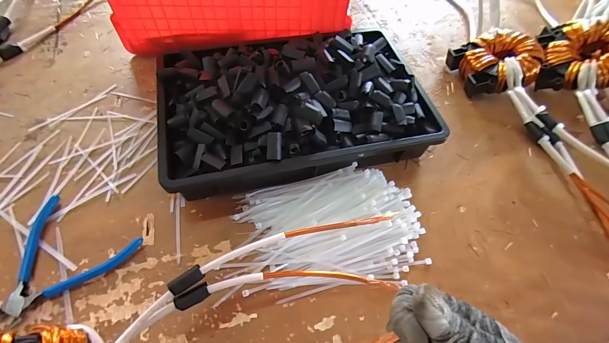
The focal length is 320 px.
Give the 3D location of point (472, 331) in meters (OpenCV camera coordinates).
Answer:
(0.102, 0.098, 0.194)

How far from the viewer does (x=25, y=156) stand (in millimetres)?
435

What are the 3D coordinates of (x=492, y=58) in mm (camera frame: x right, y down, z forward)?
(311, -186, 525)

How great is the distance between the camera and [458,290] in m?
0.369

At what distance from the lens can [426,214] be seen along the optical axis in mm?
419

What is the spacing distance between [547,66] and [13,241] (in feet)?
2.568

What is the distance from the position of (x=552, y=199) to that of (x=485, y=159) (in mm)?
99

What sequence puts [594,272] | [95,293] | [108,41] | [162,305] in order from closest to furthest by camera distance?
[162,305], [95,293], [594,272], [108,41]

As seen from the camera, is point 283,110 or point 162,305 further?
point 283,110

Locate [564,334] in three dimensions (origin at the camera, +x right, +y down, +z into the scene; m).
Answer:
(0.290, 0.182, 0.354)

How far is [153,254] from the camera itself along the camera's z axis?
375mm

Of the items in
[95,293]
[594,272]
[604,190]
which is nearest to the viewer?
[95,293]

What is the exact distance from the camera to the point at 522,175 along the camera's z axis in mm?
463

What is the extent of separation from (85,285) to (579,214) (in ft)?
2.052

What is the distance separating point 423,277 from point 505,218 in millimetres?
151

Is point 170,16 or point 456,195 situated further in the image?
point 170,16

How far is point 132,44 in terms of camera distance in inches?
21.19

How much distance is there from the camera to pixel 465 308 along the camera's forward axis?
0.213 m

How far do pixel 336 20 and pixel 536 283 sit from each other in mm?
469

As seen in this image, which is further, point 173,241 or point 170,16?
point 170,16

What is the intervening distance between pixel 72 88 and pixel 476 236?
0.643 m

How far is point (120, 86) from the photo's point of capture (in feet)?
1.704

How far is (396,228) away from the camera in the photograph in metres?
0.387
